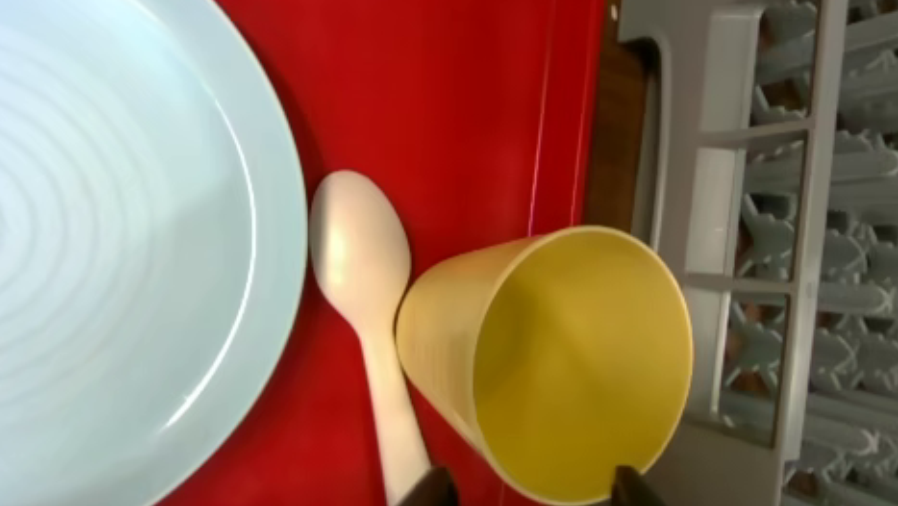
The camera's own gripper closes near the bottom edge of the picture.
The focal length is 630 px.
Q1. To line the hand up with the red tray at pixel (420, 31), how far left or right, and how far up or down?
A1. left by 4.3 cm / up by 5.3 cm

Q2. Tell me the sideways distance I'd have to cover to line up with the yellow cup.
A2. right by 0.3 cm

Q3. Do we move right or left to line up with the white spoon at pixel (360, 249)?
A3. left

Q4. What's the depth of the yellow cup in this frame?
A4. approx. 23.3 cm

